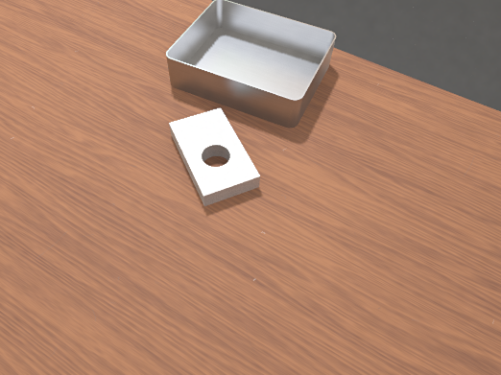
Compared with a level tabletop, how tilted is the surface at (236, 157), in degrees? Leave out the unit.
0
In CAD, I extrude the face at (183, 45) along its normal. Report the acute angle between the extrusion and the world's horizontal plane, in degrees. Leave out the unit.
0
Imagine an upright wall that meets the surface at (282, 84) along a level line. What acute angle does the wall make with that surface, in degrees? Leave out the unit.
90
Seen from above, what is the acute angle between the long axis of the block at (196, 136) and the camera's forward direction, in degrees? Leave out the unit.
28
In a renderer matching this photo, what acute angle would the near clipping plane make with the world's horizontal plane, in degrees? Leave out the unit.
35
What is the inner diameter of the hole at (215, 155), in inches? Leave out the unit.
1.4
